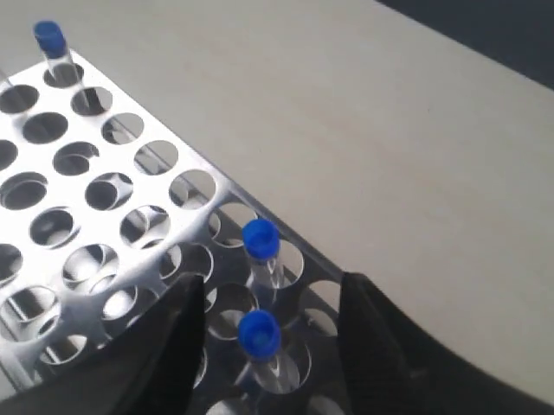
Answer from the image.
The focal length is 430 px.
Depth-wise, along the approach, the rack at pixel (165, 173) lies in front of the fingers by 4 in.
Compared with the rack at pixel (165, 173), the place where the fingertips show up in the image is lower.
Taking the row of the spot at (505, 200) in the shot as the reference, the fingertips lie below it.
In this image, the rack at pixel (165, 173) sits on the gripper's left.
